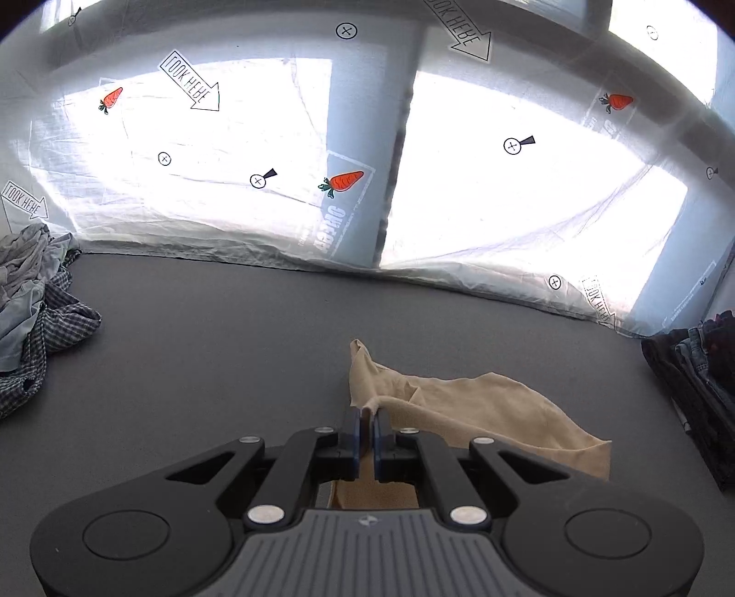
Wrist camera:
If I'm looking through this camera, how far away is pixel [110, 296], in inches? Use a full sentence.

The camera is separated from pixel [110, 296] by 18.1 in.

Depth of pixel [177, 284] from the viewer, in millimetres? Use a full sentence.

The camera sees pixel [177, 284] at a depth of 507 mm.

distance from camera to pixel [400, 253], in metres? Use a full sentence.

The camera sees pixel [400, 253] at a depth of 0.573 m.

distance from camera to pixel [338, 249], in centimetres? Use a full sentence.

From the lens, pixel [338, 249] is about 58.2 cm away.

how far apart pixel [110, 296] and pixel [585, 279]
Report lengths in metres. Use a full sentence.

Taking depth into account, pixel [110, 296] and pixel [585, 279] are 0.888 m apart.

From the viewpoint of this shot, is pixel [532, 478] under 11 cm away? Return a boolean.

true

